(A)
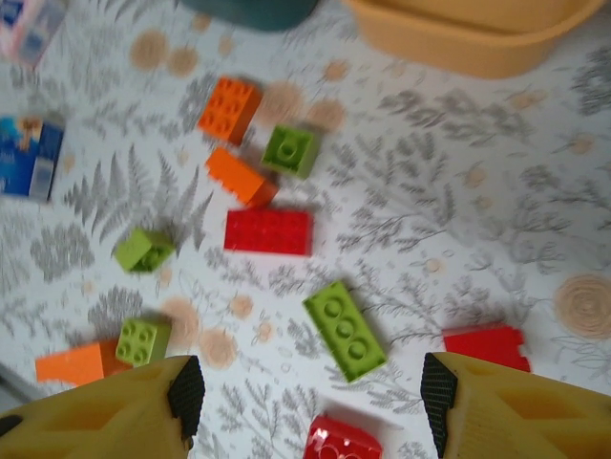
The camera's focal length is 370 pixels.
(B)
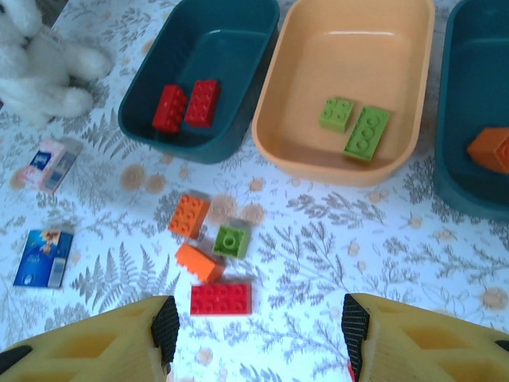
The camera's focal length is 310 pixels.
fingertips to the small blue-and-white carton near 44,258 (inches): 16.2
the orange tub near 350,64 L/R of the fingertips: right
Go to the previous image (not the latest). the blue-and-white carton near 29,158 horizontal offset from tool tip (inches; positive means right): -9.8
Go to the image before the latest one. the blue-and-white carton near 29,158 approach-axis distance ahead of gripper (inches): 10.2
